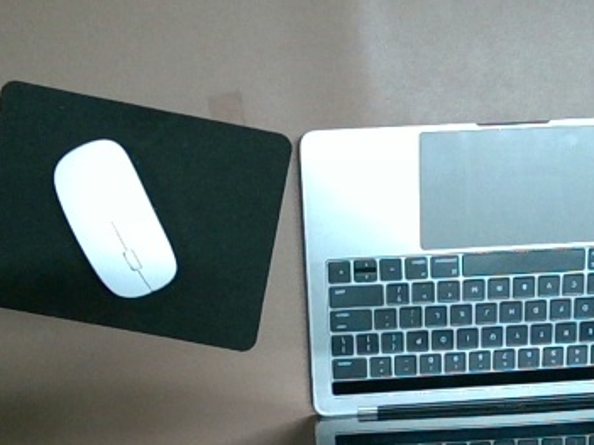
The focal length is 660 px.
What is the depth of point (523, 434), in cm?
44.8
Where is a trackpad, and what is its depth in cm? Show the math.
Position in the image: (496, 185)
Opposite edges: (510, 129), (513, 244)
Size in pixels = √((513 − 510)² + (244 − 129)²) = 115 px
Actual size ≈ 8.2 cm
Depth = focal length × actual size ÷ size in pixels = 660 × 8.2 ÷ 115 = 47.1 cm
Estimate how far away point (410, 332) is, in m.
0.492
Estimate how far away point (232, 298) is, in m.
0.487
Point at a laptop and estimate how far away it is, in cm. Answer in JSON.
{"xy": [511, 269], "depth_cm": 48.5}
